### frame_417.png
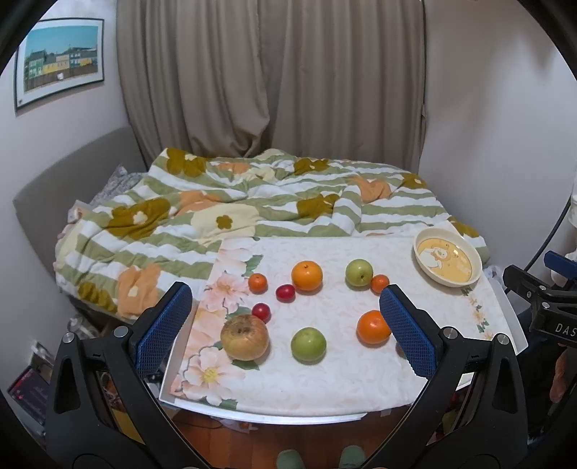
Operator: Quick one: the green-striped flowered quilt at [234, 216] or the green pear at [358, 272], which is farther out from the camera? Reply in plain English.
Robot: My answer is the green-striped flowered quilt.
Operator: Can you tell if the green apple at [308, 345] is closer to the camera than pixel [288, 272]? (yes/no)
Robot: Yes.
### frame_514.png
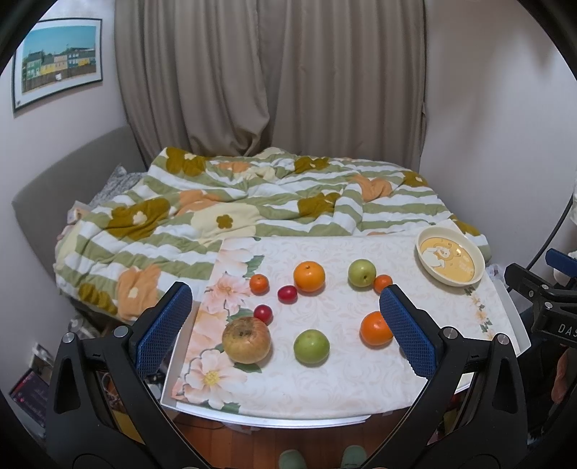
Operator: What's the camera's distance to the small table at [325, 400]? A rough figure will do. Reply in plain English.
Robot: I'd estimate 23 cm.
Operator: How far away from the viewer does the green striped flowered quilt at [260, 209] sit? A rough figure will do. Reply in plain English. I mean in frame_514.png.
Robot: The depth is 91 cm.
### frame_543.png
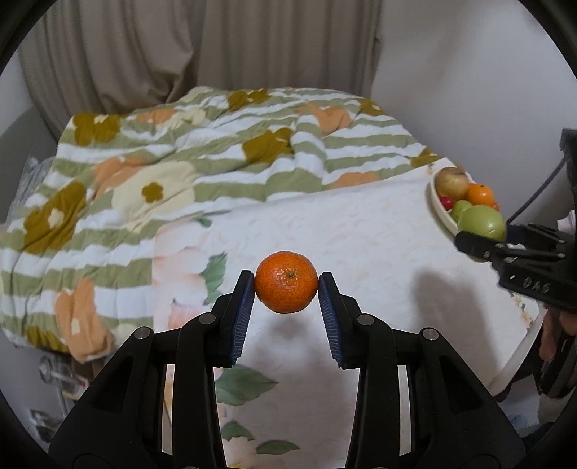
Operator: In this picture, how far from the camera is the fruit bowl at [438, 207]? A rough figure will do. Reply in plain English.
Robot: About 32 cm.
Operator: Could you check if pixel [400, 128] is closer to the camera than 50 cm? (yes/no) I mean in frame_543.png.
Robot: No.
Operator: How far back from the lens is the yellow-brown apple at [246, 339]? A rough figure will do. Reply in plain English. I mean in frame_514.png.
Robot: 27 cm from the camera.
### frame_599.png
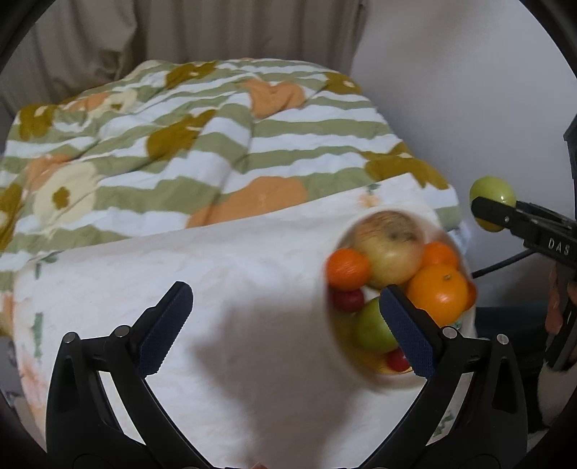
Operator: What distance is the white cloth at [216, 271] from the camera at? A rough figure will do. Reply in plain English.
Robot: The camera is 20 cm from the white cloth at [216, 271].
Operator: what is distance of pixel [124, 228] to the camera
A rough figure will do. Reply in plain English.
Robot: It's about 37 cm away.
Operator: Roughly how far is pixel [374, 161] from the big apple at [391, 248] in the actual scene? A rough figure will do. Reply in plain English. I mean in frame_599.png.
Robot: Just about 39 cm.
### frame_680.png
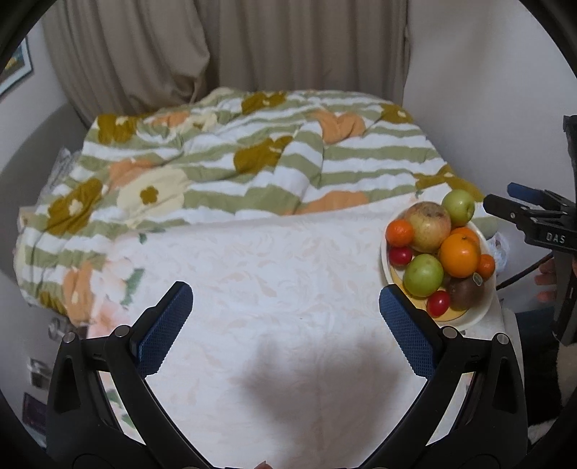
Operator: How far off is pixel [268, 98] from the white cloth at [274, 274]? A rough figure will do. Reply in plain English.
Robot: Estimated: 102 cm.
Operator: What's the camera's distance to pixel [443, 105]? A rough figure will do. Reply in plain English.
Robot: Close to 75 cm.
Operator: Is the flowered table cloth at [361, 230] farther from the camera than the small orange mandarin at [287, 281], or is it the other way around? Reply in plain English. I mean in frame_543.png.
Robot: Farther: the flowered table cloth
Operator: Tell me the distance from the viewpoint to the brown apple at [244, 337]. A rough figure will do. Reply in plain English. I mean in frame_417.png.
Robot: Roughly 27 cm from the viewpoint.
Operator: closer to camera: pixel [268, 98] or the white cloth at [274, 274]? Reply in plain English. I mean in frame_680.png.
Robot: Pretty sure it's the white cloth at [274, 274].
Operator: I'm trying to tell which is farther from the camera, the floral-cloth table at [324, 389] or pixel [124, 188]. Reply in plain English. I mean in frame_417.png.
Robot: pixel [124, 188]
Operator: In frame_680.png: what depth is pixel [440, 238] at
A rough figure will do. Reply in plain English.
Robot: It's roughly 23 cm from the lens.
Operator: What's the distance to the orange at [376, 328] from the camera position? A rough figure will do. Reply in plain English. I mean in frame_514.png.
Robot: It's about 29 cm away.
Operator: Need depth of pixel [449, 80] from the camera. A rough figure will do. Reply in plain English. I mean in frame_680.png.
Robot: Roughly 64 cm.
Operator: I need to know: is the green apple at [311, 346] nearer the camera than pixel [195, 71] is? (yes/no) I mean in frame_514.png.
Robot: Yes.
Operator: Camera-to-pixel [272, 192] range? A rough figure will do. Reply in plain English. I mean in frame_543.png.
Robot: 54 cm, roughly.
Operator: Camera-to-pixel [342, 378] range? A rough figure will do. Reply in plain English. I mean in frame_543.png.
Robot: Roughly 19 cm from the viewpoint.
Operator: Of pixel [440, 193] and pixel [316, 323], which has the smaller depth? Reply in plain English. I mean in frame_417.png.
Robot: The closer one is pixel [316, 323].
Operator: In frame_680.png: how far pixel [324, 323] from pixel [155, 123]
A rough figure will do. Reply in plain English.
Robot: Best guess: 102 cm.
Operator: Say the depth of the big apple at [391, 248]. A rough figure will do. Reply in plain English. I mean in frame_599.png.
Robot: 17 cm from the camera.
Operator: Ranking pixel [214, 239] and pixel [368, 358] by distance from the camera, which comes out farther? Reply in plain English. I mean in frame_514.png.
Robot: The farther one is pixel [214, 239].
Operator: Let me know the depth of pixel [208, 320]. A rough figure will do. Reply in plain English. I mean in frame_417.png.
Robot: Close to 35 cm.
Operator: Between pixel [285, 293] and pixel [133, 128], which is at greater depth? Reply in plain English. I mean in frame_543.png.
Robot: Looks like pixel [133, 128].
